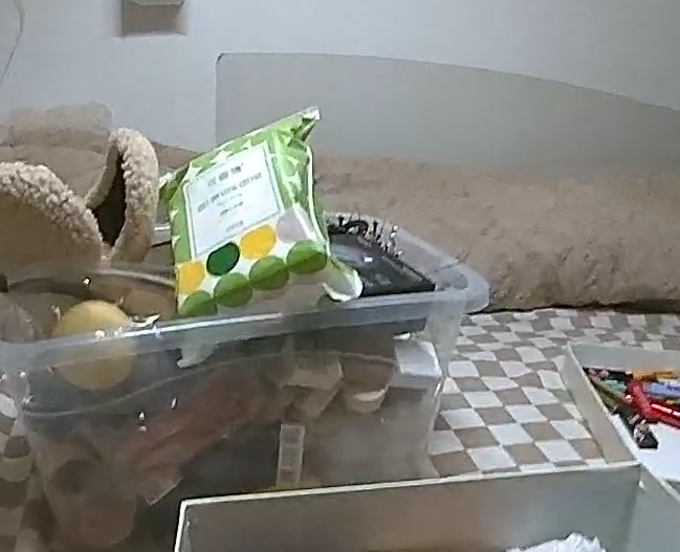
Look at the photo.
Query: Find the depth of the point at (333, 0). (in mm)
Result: Approximately 1174 mm.
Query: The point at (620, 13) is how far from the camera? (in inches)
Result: Approximately 49.9 in.
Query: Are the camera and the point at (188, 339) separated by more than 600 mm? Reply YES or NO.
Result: NO.
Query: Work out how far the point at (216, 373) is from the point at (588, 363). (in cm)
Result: Approximately 53.9 cm.
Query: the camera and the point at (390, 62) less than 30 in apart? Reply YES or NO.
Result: NO.
